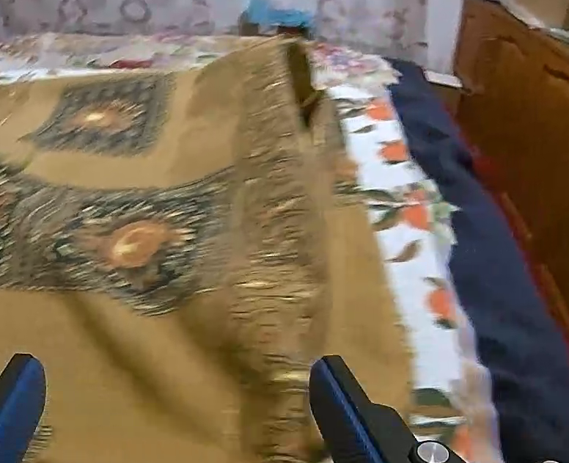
What depth would a depth sensor at the camera report for point 515,260?
=> Approximately 0.644m
Depth to point 498,348, please.
=> Approximately 0.507m
Tell me how much more distant point 127,65 is than point 276,444.
=> Approximately 0.989m
